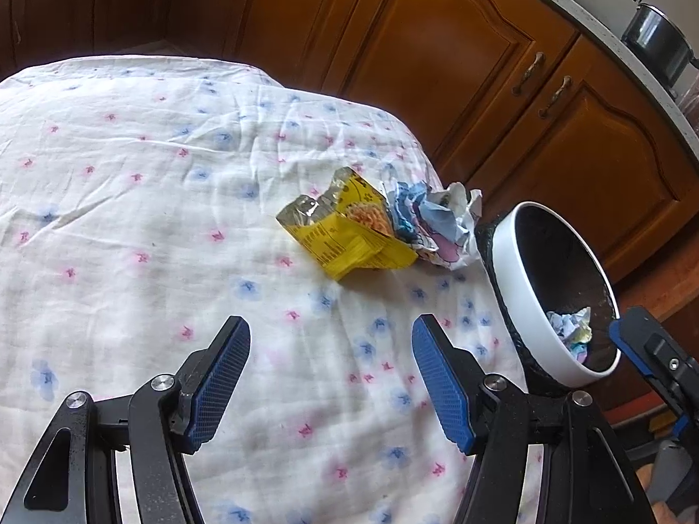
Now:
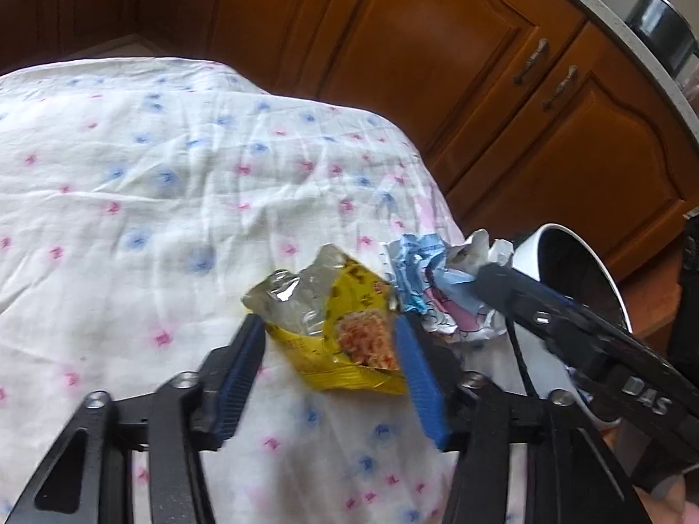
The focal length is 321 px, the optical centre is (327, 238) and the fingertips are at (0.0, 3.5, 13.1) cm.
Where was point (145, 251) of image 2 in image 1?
[207, 181]
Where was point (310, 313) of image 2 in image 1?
[328, 211]
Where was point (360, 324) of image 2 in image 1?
[364, 212]
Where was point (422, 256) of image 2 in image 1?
[411, 198]
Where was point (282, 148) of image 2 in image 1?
[309, 126]
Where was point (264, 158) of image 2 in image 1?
[296, 131]
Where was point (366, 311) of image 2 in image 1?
[368, 204]
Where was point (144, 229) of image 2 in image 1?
[206, 168]
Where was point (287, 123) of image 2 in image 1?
[313, 110]
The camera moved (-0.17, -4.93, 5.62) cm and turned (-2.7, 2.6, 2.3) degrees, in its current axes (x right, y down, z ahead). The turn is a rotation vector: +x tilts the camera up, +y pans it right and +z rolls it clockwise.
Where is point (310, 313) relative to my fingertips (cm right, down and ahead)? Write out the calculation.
Match in image 1: (328, 211)
Lens distortion: small
With the camera's turn undone = (328, 211) rotated by (2.7, -2.6, -2.3) degrees = (312, 196)
Disparity in y = 196 − 313 = -117 px
Pixels from centre = 196 − 238 = -42 px
Depth = (focal length × move down − pixels from centre × move ahead) ÷ disparity = (321 × (-4.93) − (-42) × 5.62) ÷ (-117) = (-1582.53 − (-236.04)) ÷ (-117) = -1346.49 ÷ (-117) = 11.5 cm
Right of the camera = (x − centre x) × depth ÷ focal length = (310 − 327) × 11.5 ÷ 321 = -0.6 cm
Down from the camera = (y − centre y) × depth ÷ focal length = (313 − 238) × 11.5 ÷ 321 = 2.7 cm
From the fingertips = (right, down, depth) − fingertips = (-0.6, 2.7, 11.5) − (0.0, 3.5, 13.1) = (-0.6, -0.8, -1.6) cm
Would closing now pinch that exact spot? maybe
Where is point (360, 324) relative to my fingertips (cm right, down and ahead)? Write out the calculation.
Match in image 1: (364, 212)
Lens distortion: small
With the camera's turn undone = (364, 212) rotated by (2.7, -2.6, -2.3) degrees = (348, 196)
Disparity in y = 196 − 324 = -128 px
Pixels from centre = 196 − 238 = -42 px
Depth = (focal length × move down − pixels from centre × move ahead) ÷ disparity = (321 × (-4.93) − (-42) × 5.62) ÷ (-128) = (-1582.53 − (-236.04)) ÷ (-128) = -1346.49 ÷ (-128) = 10.5 cm
Right of the camera = (x − centre x) × depth ÷ focal length = (360 − 327) × 10.5 ÷ 321 = 1.1 cm
Down from the camera = (y − centre y) × depth ÷ focal length = (324 − 238) × 10.5 ÷ 321 = 2.8 cm
From the fingertips = (right, down, depth) − fingertips = (1.1, 2.8, 10.5) − (0.0, 3.5, 13.1) = (1.1, -0.7, -2.6) cm
Would closing now pinch that exact spot? maybe
